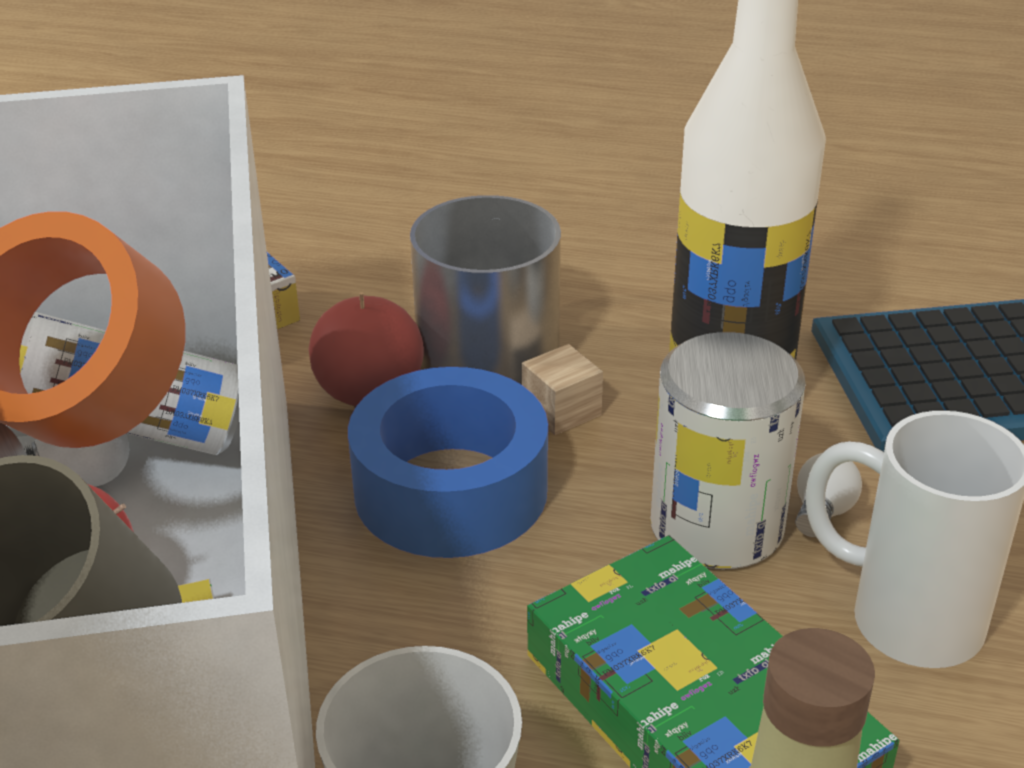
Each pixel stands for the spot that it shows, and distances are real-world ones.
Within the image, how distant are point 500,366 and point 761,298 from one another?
0.556ft

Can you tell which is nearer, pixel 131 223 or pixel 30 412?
pixel 30 412

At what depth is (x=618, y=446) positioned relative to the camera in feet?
2.798

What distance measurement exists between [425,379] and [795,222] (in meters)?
0.228

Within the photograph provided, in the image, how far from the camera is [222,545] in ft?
2.568

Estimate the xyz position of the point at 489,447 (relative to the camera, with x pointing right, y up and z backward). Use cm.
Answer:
(-1.3, -3.8, -84.2)

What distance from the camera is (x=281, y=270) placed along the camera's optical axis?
94.6 centimetres

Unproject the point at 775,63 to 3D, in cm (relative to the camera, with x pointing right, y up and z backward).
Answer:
(13.5, 16.5, -73.1)

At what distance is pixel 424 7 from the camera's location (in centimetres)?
140.3

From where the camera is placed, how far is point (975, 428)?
69.5cm

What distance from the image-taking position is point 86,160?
2.505 ft

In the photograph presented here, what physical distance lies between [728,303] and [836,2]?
72.0cm

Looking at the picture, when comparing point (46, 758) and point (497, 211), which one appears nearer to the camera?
point (46, 758)

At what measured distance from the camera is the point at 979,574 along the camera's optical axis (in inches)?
26.55

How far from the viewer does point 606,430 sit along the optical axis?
0.865 meters

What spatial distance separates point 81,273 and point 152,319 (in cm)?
7.5

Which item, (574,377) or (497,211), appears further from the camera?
(497,211)
